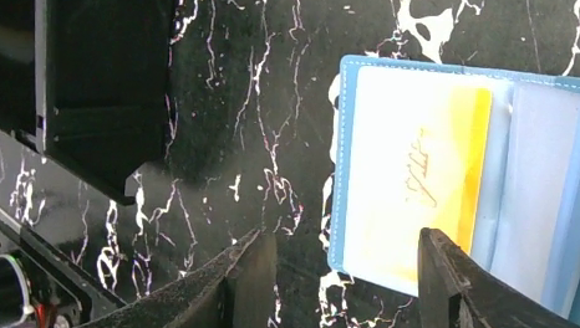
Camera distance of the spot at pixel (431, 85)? approx. 212 mm
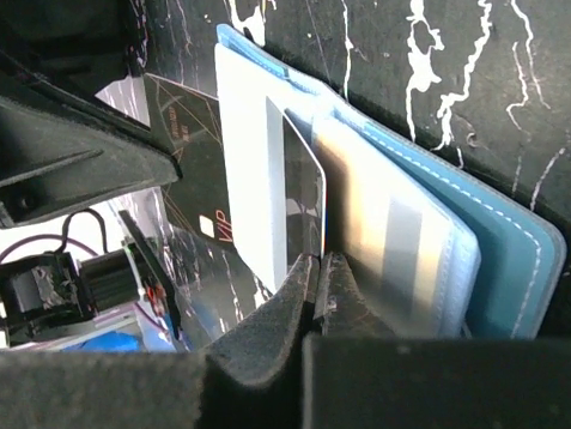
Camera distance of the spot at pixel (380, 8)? approx. 120 mm
